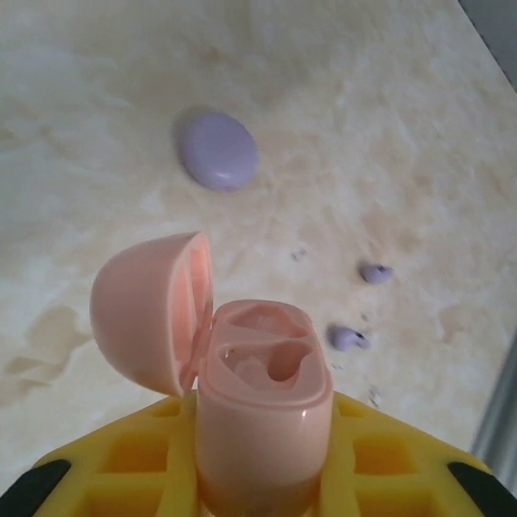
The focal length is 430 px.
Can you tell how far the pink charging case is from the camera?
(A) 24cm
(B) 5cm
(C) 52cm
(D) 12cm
B
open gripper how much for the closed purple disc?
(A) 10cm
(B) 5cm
B
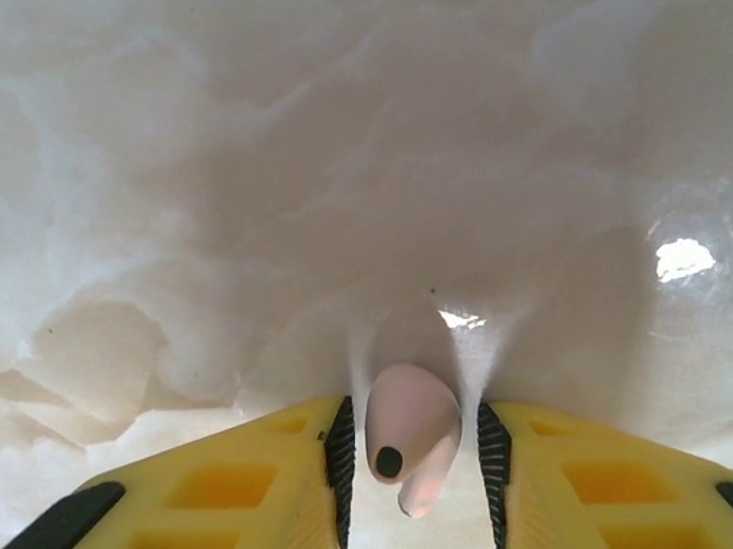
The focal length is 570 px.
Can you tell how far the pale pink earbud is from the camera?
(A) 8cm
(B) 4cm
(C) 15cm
A
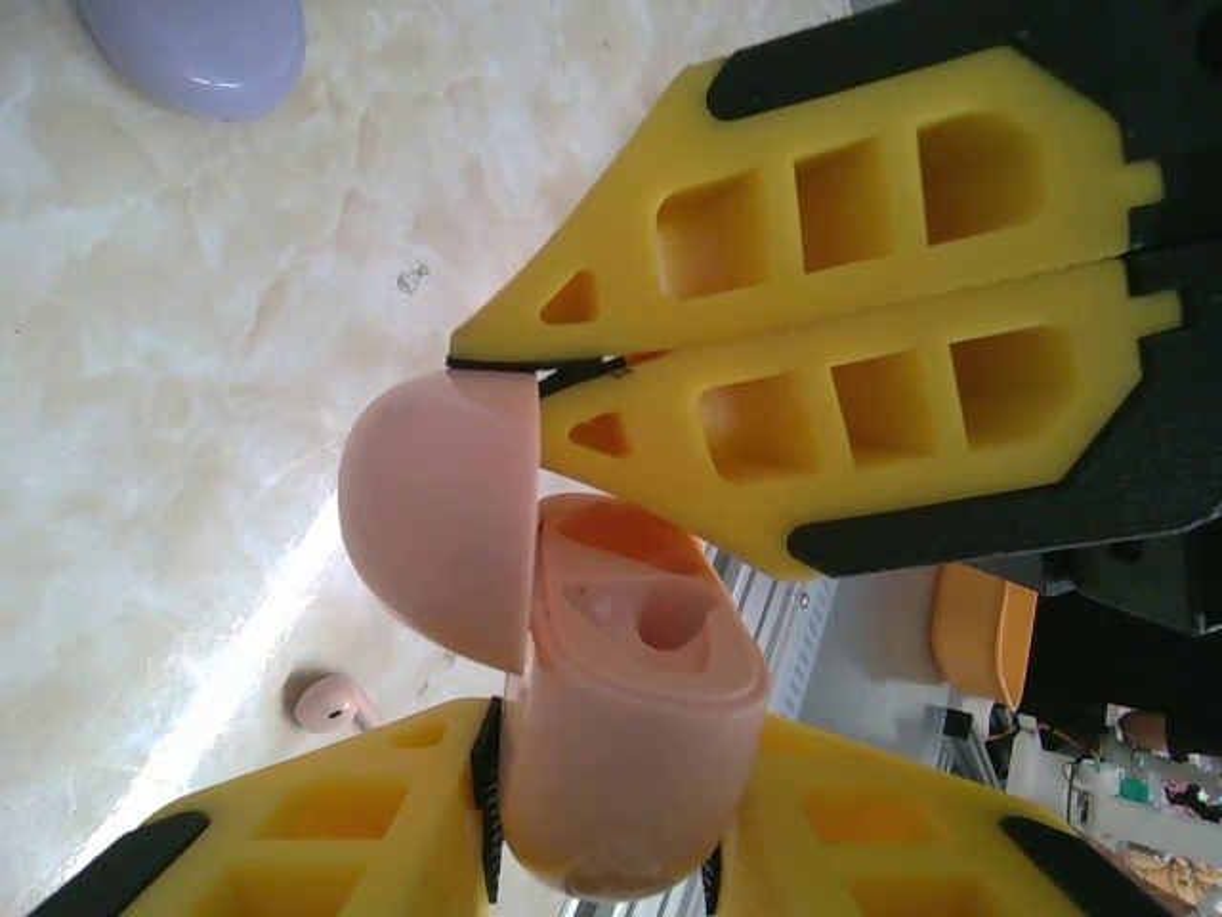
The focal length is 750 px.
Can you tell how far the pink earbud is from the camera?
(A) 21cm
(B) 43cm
A
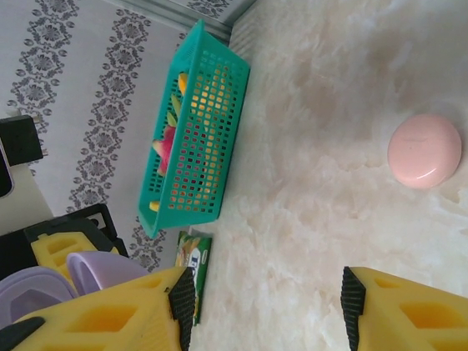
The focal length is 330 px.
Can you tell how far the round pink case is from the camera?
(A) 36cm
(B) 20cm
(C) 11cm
B
